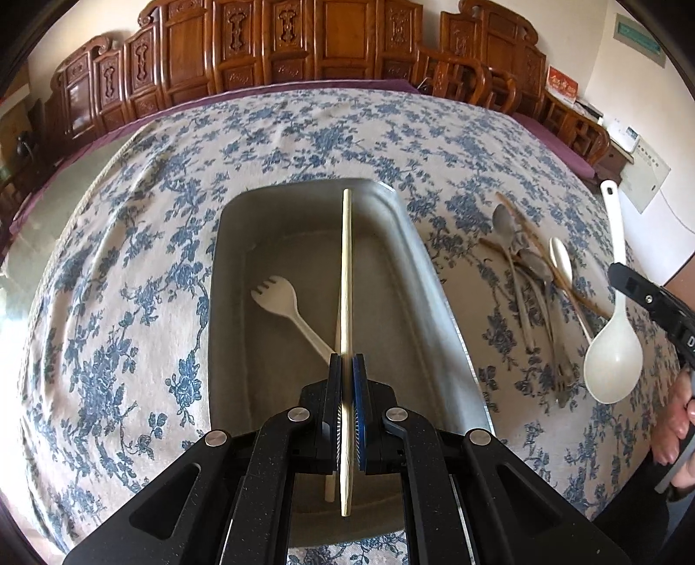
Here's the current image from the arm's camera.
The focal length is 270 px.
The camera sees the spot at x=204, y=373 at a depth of 15.5 cm.
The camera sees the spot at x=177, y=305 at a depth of 17.9 cm.
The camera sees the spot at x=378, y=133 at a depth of 34.1 cm.
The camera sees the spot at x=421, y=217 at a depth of 24.4 cm.
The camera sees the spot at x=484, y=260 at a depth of 22.2 cm.
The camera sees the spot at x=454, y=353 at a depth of 12.7 cm.
